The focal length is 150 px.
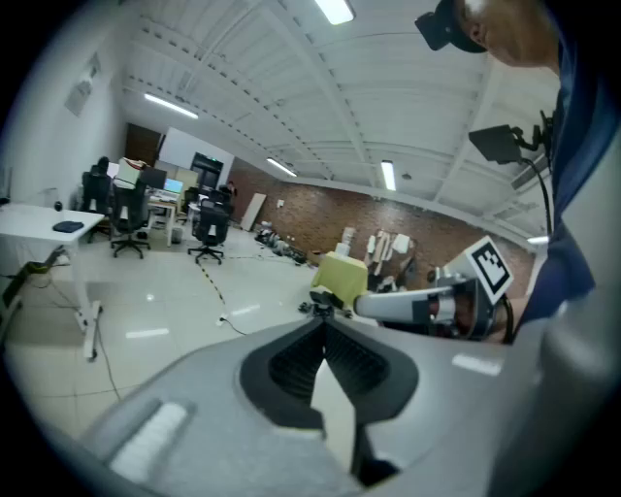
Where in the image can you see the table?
(39, 221)

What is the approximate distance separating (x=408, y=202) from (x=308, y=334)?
402.4 cm

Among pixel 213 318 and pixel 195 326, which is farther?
pixel 213 318

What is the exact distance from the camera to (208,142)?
2976 mm

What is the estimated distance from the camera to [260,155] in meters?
4.07

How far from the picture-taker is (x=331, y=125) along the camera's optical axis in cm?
225.0

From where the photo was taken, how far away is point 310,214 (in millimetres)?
4799

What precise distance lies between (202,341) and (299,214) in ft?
14.90

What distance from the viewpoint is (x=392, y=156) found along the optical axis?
244.8 cm

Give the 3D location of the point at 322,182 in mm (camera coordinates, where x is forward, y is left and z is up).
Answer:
(4666, -190, 2116)

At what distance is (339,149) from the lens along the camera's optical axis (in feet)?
9.77

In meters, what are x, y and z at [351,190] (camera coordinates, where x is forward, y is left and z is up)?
(4.218, -1.054, 1.682)

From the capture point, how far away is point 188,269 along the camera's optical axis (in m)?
1.63

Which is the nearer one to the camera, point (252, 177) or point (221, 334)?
point (221, 334)

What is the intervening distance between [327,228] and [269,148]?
3032 mm

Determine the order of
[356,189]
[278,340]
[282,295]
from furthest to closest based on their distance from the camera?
1. [356,189]
2. [282,295]
3. [278,340]

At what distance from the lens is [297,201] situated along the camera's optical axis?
5.06 meters

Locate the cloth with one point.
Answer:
(69, 225)

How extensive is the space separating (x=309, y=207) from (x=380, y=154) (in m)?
2.81
